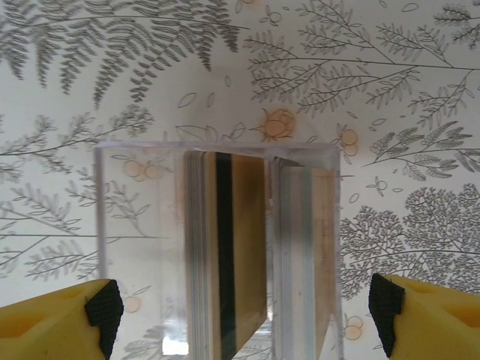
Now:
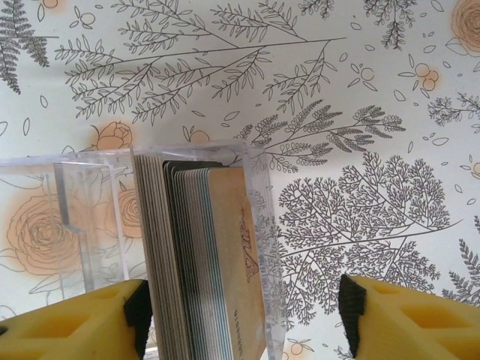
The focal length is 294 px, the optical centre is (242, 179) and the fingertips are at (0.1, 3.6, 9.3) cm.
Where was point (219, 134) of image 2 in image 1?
[366, 136]
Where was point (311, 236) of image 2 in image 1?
[427, 240]
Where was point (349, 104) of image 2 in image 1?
[479, 129]
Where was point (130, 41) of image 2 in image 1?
[306, 42]
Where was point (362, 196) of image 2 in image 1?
[476, 212]
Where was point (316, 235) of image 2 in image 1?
[431, 239]
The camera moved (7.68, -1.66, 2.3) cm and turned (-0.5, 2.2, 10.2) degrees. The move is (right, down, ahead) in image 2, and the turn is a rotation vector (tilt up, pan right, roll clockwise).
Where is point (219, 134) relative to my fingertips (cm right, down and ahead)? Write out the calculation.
Match in image 1: (366, 136)
Lens distortion: small
Corrected for the turn = (366, 136) rotated by (0.5, -2.2, -10.2) degrees = (344, 114)
Disparity in x = 344 - 219 = 125 px
Pixels from centre = 344 - 242 = 102 px
Depth = (focal length * move right - pixels from centre * move ahead) / disparity = (294 * 7.68 - 102 * 2.3) / 125 = (2257.92 - 234.6) / 125 = 2023.32 / 125 = 16.2 cm
Right of the camera = (x - centre x) * depth / focal length = (219 - 242) * 16.2 / 294 = -1.3 cm
Down from the camera = (y - centre y) * depth / focal length = (134 - 179) * 16.2 / 294 = -2.5 cm
From the fingertips = (right, down, depth) - fingertips = (-1.3, -2.5, 16.2) - (0.1, 3.6, 9.3) = (-1.4, -6.1, 6.9) cm
Is that point where the fingertips would close? no
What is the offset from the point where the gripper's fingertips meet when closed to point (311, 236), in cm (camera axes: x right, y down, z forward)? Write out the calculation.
Match in image 1: (427, 240)
Lens distortion: small
Corrected for the turn = (427, 240) rotated by (0.5, -2.2, -10.2) degrees = (419, 204)
Disparity in x = 419 - 311 = 108 px
Pixels from centre = 419 - 242 = 177 px
Depth = (focal length * move right - pixels from centre * move ahead) / disparity = (294 * 7.68 - 177 * 2.3) / 108 = (2257.92 - 407.1) / 108 = 1850.82 / 108 = 17.1 cm
Right of the camera = (x - centre x) * depth / focal length = (311 - 242) * 17.1 / 294 = 4.0 cm
Down from the camera = (y - centre y) * depth / focal length = (236 - 179) * 17.1 / 294 = 3.3 cm
From the fingertips = (right, down, depth) - fingertips = (4.0, 3.3, 17.1) - (0.1, 3.6, 9.3) = (3.9, -0.3, 7.8) cm
Is that point where the fingertips would close? no
